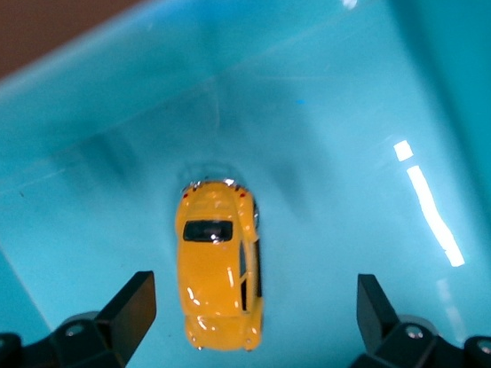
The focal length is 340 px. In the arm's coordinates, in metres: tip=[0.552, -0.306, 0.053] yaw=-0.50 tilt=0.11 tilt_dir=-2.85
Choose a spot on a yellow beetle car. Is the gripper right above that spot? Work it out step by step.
Yellow beetle car: at (217, 266)
Going straight down, the gripper lands at: (270, 236)
Gap right in the picture ≈ -0.024 m
Gap up in the picture ≈ -0.002 m
Picture right, in the arm's axes = (cos(yaw), sin(yaw)) = (cos(-0.50), sin(-0.50)) = (0.878, -0.479)
Picture up, in the arm's axes = (-sin(yaw), cos(yaw)) = (0.479, 0.878)
Move = gap right * picture right + gap up * picture up = -0.024 * (0.878, -0.479) + (-0.002) * (0.479, 0.878) = (-0.022, 0.010) m
New position = tip + move = (0.552, -0.306) + (-0.022, 0.010) = (0.530, -0.296) m
Length of the move = sqrt((-0.022)^2 + 0.010^2) = 0.024 m
Lined up (within 0.02 m)? 0.024 >= 0.02, so no
